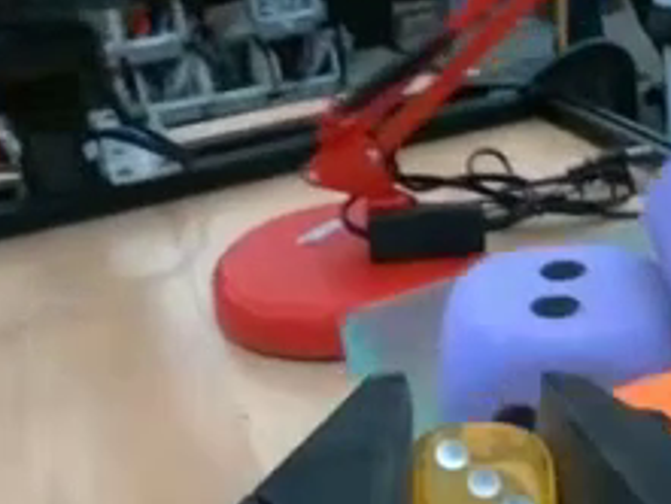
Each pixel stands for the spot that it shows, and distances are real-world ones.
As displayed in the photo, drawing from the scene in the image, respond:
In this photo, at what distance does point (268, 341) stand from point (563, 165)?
26.9cm

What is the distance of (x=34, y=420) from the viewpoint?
0.456 metres

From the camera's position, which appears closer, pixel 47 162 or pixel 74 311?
pixel 74 311

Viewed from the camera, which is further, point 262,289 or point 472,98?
point 472,98

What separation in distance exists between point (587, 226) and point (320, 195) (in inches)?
7.24

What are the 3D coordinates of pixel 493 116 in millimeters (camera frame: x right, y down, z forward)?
(118, -101, 731)

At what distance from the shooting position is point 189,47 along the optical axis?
2178 millimetres

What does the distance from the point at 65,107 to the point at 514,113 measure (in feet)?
1.060

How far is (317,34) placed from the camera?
2.206 metres

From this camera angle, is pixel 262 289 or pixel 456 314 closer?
pixel 456 314

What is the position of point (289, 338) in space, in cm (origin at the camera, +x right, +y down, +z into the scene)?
(-2.1, 4.1, 46.6)

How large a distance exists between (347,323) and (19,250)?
0.355 m

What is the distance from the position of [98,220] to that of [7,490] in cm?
29.1

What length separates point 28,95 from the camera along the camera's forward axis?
646mm

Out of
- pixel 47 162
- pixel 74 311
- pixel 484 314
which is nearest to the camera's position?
pixel 484 314

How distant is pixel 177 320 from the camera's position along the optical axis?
52.7 cm

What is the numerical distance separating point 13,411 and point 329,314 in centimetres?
15.5

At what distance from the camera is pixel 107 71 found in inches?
26.57

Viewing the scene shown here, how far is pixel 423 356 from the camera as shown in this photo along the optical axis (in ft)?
1.106

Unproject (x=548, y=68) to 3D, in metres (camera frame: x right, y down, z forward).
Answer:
(0.161, -0.138, 0.735)

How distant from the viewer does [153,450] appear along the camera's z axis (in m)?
0.420

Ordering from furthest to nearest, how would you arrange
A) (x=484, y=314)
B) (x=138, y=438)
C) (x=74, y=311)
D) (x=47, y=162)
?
(x=47, y=162) > (x=74, y=311) > (x=138, y=438) > (x=484, y=314)

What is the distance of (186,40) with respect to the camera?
2.169m
